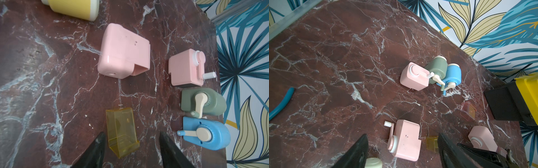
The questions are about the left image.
**Verify: TCP axis passes within 3 centimeters of the pink sharpener at 123,54. Write 1 for yes and 0 for no.**
0

**How much distance separates the camera from the pink sharpener at 123,54 (centimetres)?**
approximately 13.6 centimeters

